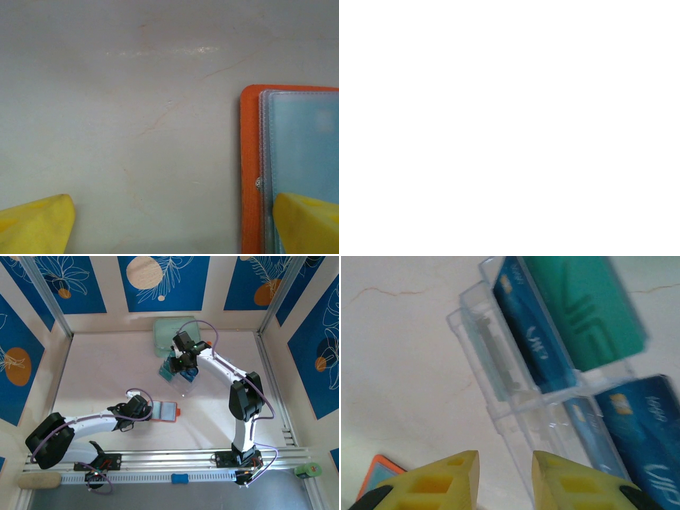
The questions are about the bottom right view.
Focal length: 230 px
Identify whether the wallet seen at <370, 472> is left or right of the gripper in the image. left
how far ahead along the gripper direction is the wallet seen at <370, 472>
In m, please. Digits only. 0.112
